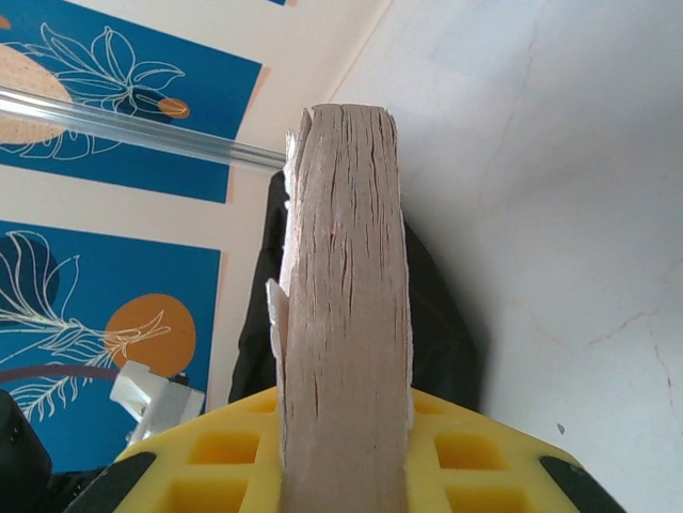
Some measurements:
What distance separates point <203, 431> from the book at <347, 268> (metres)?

About 0.036 metres.

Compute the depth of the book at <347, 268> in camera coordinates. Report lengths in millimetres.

About 71 millimetres.

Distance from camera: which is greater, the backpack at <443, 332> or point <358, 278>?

The backpack at <443, 332>.

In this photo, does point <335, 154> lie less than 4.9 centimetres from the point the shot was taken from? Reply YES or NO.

NO.

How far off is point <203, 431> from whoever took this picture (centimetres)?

About 6.9 centimetres.

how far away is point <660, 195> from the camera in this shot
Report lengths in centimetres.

About 21.9 centimetres.

